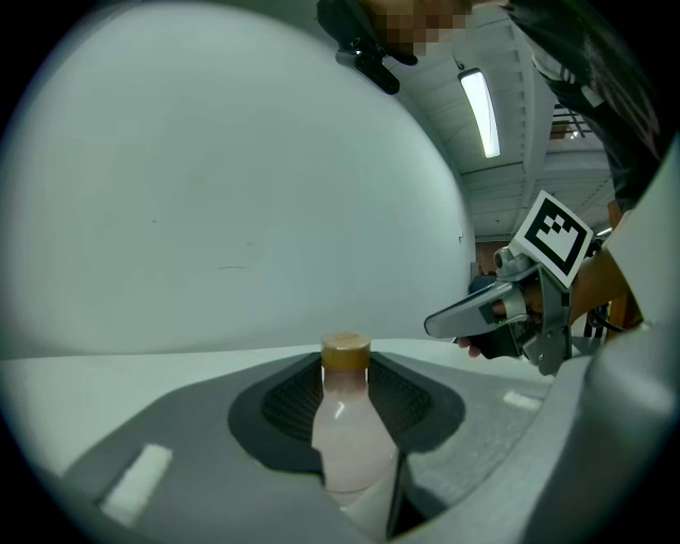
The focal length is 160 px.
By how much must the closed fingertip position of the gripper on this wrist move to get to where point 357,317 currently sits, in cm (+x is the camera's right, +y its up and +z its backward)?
(4.6, -9.1, -37.9)

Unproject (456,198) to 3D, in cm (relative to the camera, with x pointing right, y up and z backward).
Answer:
(128.4, 81.0, -146.1)

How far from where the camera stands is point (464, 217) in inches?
68.45

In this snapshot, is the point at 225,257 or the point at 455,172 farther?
the point at 455,172

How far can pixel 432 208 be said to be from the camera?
93.1 centimetres

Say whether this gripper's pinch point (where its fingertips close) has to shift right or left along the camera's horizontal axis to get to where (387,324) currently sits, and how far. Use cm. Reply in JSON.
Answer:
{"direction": "right", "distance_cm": 17.5}

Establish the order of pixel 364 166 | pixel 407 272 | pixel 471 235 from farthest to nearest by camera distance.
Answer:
pixel 471 235
pixel 407 272
pixel 364 166

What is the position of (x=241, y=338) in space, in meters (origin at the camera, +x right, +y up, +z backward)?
(-0.200, -0.137, -0.282)

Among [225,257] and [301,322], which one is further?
[301,322]

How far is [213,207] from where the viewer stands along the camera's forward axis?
0.25m

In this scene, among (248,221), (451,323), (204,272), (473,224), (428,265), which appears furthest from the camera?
(473,224)

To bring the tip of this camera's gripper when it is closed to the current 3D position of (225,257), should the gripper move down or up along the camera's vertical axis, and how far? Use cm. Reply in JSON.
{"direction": "up", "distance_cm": 7.9}

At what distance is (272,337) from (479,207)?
377.4cm

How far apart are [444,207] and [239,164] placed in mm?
1386

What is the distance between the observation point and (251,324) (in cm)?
29.6

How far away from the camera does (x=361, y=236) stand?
1.646 feet

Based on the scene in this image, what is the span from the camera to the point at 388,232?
598 millimetres

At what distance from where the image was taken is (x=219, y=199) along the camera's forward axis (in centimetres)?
25.4

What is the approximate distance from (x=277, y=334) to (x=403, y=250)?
0.58 meters

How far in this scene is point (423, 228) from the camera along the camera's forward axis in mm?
815

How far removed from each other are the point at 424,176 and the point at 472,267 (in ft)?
5.99

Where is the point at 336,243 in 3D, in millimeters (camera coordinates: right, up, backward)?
(-11, 75, -437)

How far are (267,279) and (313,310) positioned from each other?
0.457 ft

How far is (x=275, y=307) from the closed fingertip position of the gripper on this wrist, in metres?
0.27

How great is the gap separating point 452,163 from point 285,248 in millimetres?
2315

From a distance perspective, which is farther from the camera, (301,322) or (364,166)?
(364,166)

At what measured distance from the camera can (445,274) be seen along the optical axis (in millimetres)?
1089
